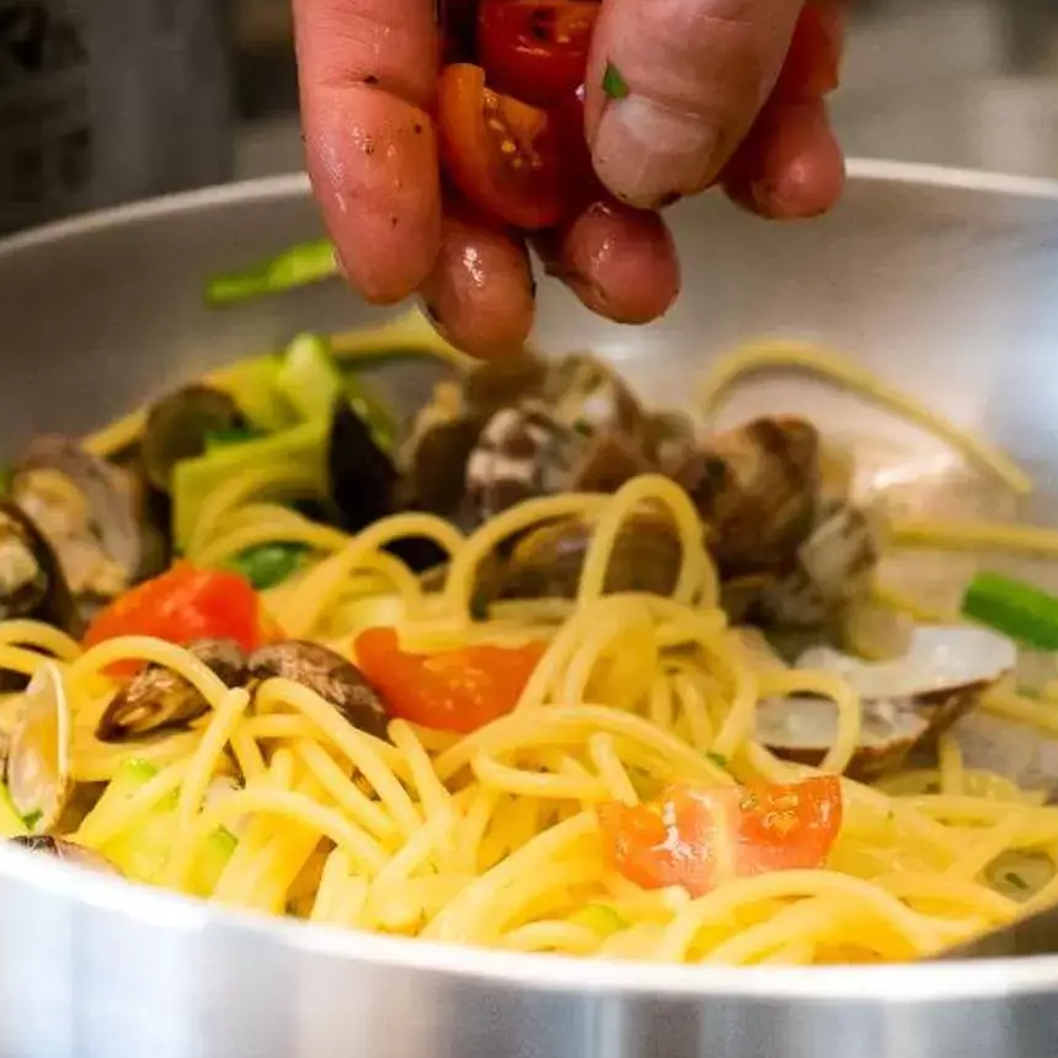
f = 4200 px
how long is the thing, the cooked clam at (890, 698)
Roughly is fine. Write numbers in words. four centimetres
